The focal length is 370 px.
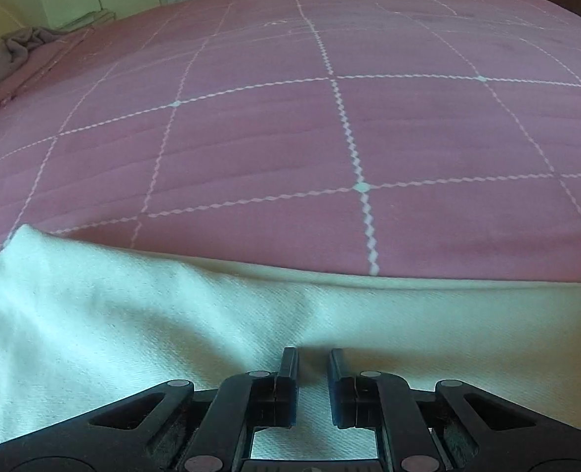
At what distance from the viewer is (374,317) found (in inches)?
6.08

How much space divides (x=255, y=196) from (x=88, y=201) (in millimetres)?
149

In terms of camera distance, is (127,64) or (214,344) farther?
(127,64)

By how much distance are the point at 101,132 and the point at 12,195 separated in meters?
0.12

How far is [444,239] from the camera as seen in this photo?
20.0 centimetres

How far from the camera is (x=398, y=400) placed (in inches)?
3.26

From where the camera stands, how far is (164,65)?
1.432 feet

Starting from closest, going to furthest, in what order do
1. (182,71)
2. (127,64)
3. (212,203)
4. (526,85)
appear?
(212,203)
(526,85)
(182,71)
(127,64)

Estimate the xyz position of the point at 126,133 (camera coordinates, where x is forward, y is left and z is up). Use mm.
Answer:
(332, 164, 105)

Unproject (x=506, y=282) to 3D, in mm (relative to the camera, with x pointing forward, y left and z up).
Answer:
(166, -112, -22)

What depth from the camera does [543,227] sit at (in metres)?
0.19

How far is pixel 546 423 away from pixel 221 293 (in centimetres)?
14.7

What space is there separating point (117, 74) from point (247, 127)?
0.31 m

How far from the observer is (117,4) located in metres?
1.33

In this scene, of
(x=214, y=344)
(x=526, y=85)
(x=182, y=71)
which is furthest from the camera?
(x=182, y=71)

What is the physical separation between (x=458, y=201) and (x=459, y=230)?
2.5 cm

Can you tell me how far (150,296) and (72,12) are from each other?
1.87 metres

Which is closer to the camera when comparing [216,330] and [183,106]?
[216,330]

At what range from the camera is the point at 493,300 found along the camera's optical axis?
14.8cm

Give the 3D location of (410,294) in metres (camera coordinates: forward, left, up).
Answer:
(0.160, -0.055, -0.026)

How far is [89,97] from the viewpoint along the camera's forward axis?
1.376 ft

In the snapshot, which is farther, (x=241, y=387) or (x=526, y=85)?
(x=526, y=85)

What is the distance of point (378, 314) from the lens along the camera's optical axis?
0.15 metres
